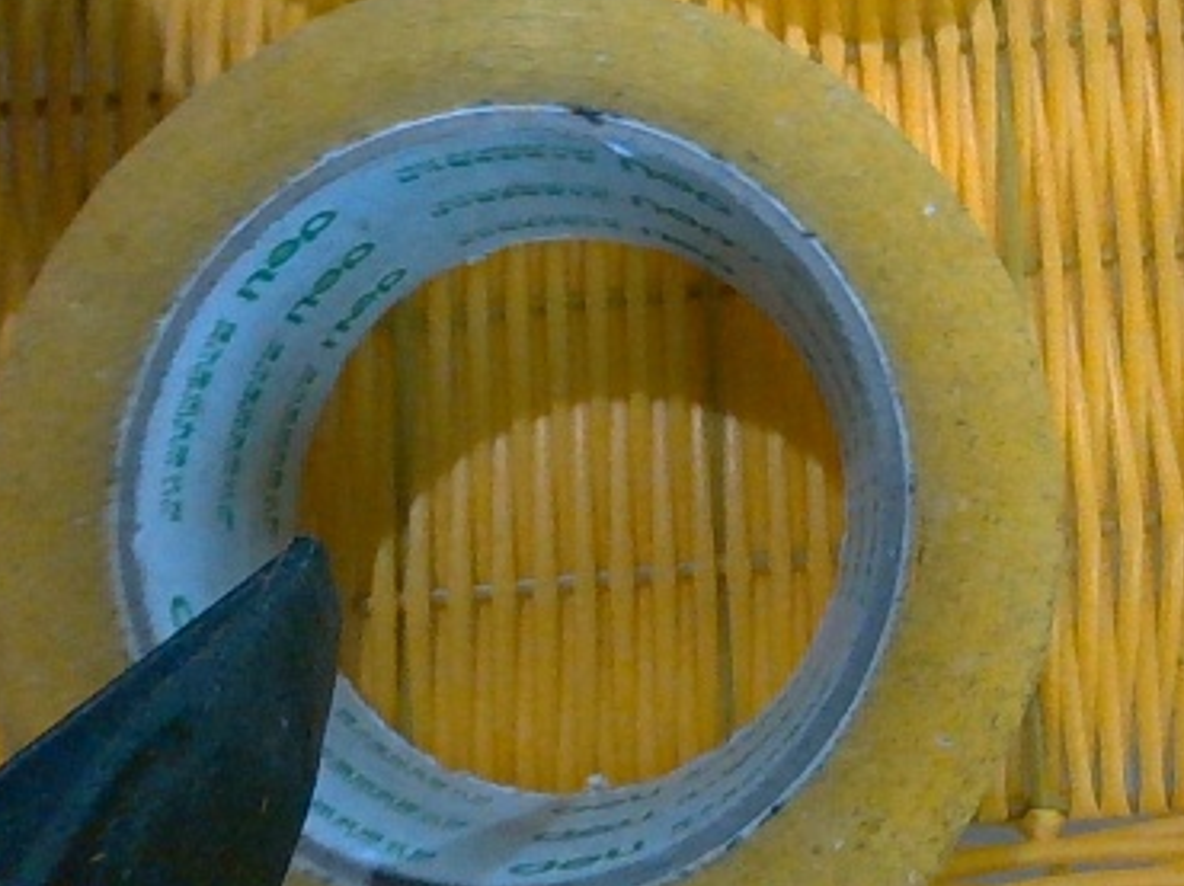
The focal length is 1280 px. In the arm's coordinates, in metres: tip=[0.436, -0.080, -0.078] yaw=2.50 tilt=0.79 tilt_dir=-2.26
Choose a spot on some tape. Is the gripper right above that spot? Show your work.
Tape: pixel (980, 503)
Where the gripper would land: (745, 621)
Offset right in the image ≈ 0.019 m
Offset up in the image ≈ 0.010 m
Image right, in the arm's axes = (cos(yaw), sin(yaw)) = (cos(2.50), sin(2.50)) = (-0.801, 0.598)
Image up, in the arm's axes = (-sin(yaw), cos(yaw)) = (-0.598, -0.801)
Move = offset right × image right + offset up × image up = 0.019 × (-0.801, 0.598) + 0.010 × (-0.598, -0.801) = (-0.021, 0.003) m
New position = tip + move = (0.436, -0.080) + (-0.021, 0.003) = (0.415, -0.077) m
Distance to move = √((-0.021)² + 0.003²) = 0.021 m
Lined up (within 0.02 m)? 0.021 ≥ 0.02, so no
